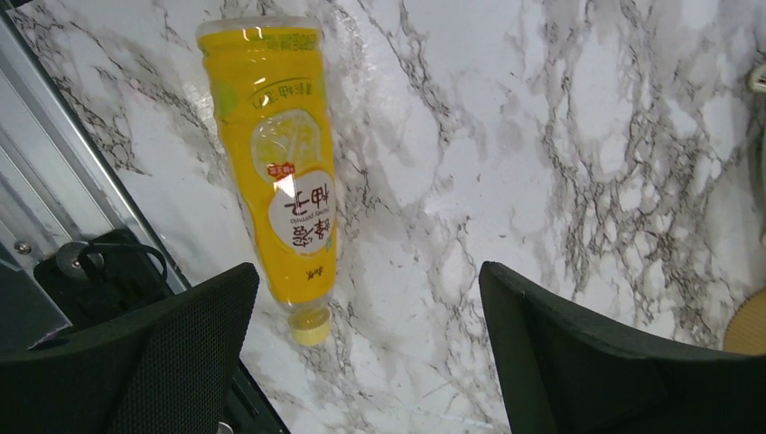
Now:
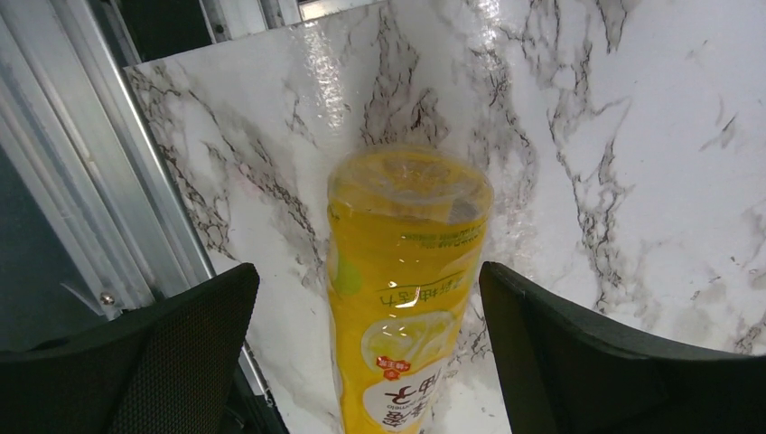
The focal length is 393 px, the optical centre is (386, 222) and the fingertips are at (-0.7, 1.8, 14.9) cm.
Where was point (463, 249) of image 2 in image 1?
[302, 55]
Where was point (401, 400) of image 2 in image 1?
[299, 210]
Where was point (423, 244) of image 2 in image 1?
[268, 44]
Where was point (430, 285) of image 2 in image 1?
[285, 81]
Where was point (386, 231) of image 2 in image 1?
[239, 40]
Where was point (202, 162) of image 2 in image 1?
[95, 85]
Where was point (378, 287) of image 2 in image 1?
[249, 94]
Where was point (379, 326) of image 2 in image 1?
[258, 130]
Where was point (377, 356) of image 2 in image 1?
[266, 165]
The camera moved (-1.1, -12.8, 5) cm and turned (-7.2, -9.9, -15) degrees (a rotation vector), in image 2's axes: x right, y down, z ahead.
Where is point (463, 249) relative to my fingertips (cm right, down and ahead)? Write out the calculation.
In image 1: (302, 55)
Lens distortion: small
With the camera's turn undone = (302, 55) rotated by (7.2, 9.9, 15) degrees = (422, -12)
Disparity in y = -12 - 249 = -261 px
Pixels from centre = -12 - 222 = -234 px
Depth = (focal length * move down - pixels from centre * move ahead) / disparity = (393 * (-12.8) - (-234) * 5) / (-261) = (-5030.4 - (-1170)) / (-261) = -3860.4 / (-261) = 14.8 cm
Right of the camera = (x - centre x) * depth / focal length = (463 - 386) * 14.8 / 393 = 2.9 cm
Down from the camera = (y - centre y) * depth / focal length = (249 - 222) * 14.8 / 393 = 1.0 cm
Offset = (right, down, depth) - fingertips = (2.9, 1.0, 14.8) - (-0.7, 1.8, 14.9) = (3.6, -0.8, -0.1) cm
Between the fingers? maybe
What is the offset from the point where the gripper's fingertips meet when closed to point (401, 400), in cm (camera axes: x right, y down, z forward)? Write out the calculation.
In image 1: (299, 210)
Lens distortion: small
With the camera's turn undone = (299, 210) rotated by (7.2, 9.9, 15) degrees = (379, 148)
Disparity in y = 148 - 400 = -252 px
Pixels from centre = 148 - 222 = -74 px
Depth = (focal length * move down - pixels from centre * move ahead) / disparity = (393 * (-12.8) - (-74) * 5) / (-252) = (-5030.4 - (-370)) / (-252) = -4660.4 / (-252) = 18.5 cm
Right of the camera = (x - centre x) * depth / focal length = (401 - 386) * 18.5 / 393 = 0.7 cm
Down from the camera = (y - centre y) * depth / focal length = (400 - 222) * 18.5 / 393 = 8.4 cm
Offset = (right, down, depth) - fingertips = (0.7, 8.4, 18.5) - (-0.7, 1.8, 14.9) = (1.4, 6.6, 3.6) cm
Between the fingers? no
